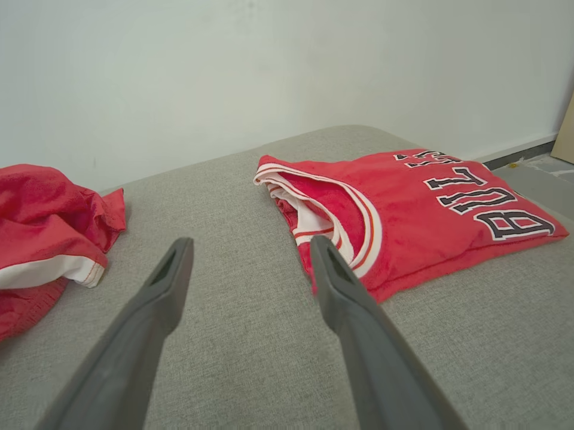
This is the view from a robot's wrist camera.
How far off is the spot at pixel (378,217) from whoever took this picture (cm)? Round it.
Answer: The distance from the camera to the spot at pixel (378,217) is 23 cm.
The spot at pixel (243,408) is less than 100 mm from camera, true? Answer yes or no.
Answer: no
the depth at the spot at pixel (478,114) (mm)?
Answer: The spot at pixel (478,114) lies at roughly 817 mm from the camera.
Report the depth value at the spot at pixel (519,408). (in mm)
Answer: Seen from the camera, the spot at pixel (519,408) lies at a depth of 145 mm.
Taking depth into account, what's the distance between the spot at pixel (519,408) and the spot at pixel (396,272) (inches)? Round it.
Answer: The estimated distance from the spot at pixel (396,272) to the spot at pixel (519,408) is 4 in.
